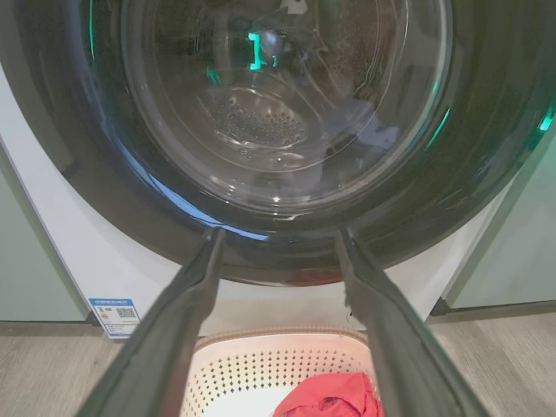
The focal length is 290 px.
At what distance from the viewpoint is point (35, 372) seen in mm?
527

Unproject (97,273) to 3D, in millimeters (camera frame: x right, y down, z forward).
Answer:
(-269, 97, 431)

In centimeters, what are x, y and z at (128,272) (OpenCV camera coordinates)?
(-22.1, 9.5, 43.1)

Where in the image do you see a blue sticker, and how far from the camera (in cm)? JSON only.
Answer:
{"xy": [116, 315], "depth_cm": 49.7}

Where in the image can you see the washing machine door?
(498,144)

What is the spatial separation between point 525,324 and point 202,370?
0.700 meters

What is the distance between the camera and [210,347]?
41.5 cm

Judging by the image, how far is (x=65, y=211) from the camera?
360mm

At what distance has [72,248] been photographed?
0.399m

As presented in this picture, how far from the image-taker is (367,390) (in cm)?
39.5

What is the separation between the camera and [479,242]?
1.469 feet

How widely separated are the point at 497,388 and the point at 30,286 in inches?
32.31

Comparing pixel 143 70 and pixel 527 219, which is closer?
pixel 143 70

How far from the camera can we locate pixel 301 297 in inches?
19.03

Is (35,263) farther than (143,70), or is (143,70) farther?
(35,263)

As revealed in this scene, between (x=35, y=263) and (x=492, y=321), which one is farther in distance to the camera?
(x=492, y=321)

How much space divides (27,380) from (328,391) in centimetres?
54.1

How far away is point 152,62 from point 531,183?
19.40 inches

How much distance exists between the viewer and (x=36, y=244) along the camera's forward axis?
1.298 feet
